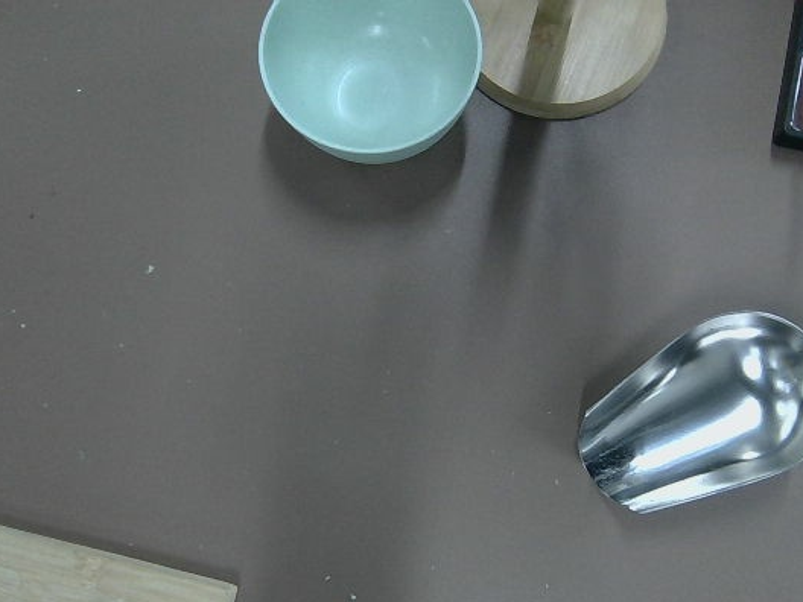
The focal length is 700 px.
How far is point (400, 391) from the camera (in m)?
0.449
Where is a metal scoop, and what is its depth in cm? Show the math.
Pixel: (732, 406)
Endpoints: (742, 311), (793, 464)
Apparent size = √((793 − 742)² + (464 − 311)²) = 161 px
Actual size ≈ 9.3 cm
Distance = focal length × actual size ÷ apparent size = 700 × 9.3 ÷ 161 = 40.4 cm
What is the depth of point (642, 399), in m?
0.422
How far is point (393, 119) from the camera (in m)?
0.470
